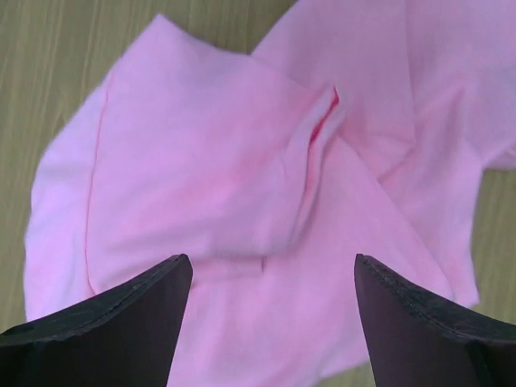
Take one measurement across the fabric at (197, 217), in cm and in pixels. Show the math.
Physical size ≈ 30.2 cm
Edges: (31, 217), (472, 217)
Size in the image = 472 - 31 = 441 px
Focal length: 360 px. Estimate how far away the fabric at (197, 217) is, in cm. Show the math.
Distance = focal length × physical size / size in the image = 360 × 30.2 / 441 = 24.7 cm
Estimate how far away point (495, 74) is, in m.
0.238
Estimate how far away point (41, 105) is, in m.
0.264
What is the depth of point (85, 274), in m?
0.233
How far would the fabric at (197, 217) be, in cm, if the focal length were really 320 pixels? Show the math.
Distance = focal length × physical size / size in the image = 320 × 30.2 / 441 = 21.9 cm
